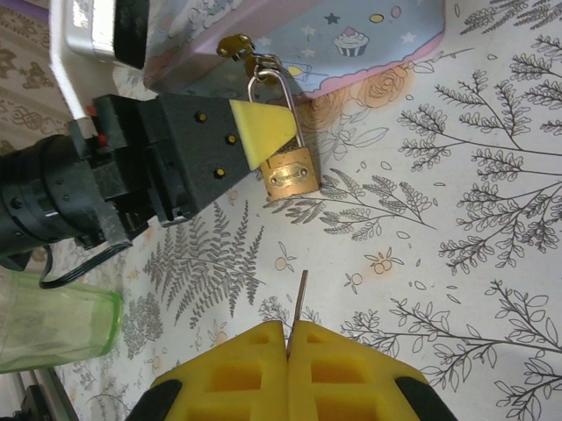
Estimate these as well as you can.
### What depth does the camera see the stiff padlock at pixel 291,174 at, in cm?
Its depth is about 18.6 cm.

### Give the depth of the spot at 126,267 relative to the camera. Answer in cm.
Close to 34.5 cm.

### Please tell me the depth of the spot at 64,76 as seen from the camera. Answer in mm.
The depth is 159 mm.

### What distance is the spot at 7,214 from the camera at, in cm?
The camera is 17.0 cm from the spot at 7,214.

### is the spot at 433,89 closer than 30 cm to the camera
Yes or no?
yes

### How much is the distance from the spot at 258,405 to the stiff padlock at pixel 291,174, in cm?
Somewhere around 14.0 cm.

